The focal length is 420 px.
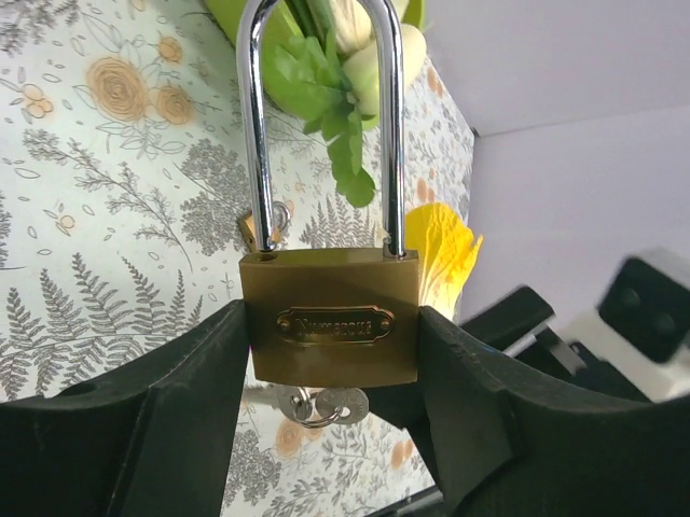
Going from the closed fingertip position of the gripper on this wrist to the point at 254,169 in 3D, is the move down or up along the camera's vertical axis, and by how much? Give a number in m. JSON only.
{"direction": "up", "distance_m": 0.046}

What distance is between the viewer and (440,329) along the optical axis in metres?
0.12

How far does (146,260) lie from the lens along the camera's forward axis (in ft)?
0.94

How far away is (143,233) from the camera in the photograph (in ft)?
0.93

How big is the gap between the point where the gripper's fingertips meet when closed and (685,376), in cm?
17.1

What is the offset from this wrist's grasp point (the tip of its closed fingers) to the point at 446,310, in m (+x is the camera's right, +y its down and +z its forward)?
(0.146, 0.045, 0.404)

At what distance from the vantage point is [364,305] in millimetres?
131

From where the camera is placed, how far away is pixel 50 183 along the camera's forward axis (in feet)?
0.78

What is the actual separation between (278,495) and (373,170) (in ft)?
1.27

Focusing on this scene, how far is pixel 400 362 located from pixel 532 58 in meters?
0.75

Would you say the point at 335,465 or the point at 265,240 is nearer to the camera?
the point at 265,240

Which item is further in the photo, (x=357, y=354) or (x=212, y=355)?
(x=357, y=354)

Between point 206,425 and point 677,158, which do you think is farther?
point 677,158

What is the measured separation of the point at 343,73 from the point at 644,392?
284mm

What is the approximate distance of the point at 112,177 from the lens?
0.27 metres

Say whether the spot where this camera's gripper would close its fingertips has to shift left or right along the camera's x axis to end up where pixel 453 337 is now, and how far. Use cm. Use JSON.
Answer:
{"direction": "right", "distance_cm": 3.2}

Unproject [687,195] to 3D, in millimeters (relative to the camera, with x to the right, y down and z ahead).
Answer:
(606, -116, 722)

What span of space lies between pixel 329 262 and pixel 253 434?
290mm

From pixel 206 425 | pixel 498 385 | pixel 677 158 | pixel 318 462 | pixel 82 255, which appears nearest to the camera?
pixel 498 385

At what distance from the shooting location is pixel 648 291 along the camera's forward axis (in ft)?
0.66

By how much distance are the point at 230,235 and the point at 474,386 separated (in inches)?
11.40

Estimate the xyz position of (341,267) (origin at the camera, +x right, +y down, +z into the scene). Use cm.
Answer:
(0.1, 0.2, 12.7)

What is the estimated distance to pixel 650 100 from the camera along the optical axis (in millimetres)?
767

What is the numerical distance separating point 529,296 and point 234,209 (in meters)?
0.24

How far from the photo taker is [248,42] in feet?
0.38

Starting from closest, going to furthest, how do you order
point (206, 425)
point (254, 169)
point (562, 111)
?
1. point (206, 425)
2. point (254, 169)
3. point (562, 111)

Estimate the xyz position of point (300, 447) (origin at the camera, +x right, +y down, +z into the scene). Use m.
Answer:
(-0.036, 0.186, 0.422)
